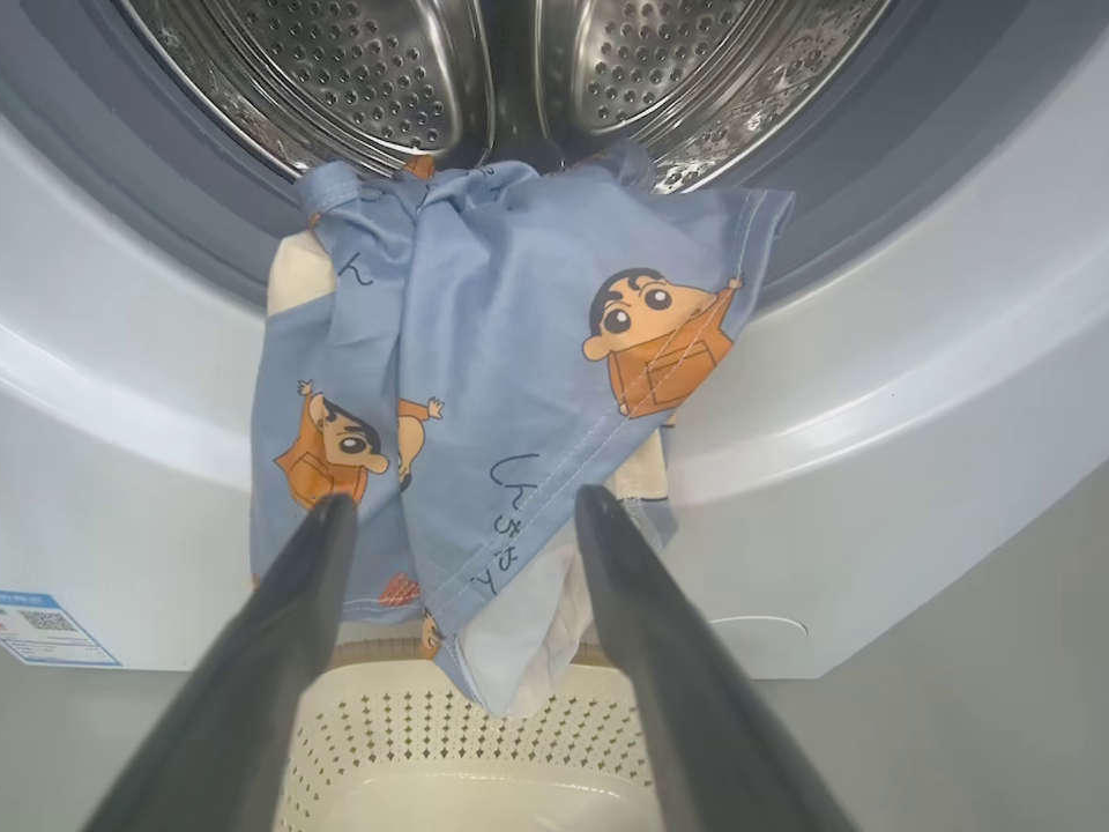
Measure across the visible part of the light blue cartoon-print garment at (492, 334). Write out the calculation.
Actual size ≈ 19.8 cm
Endpoints: (386, 622), (552, 174)
Size in the image = √((552 − 386)² + (622 − 174)²) = 478 px
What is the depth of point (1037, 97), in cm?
15.7
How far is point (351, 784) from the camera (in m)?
0.38
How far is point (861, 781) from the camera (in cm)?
41.9
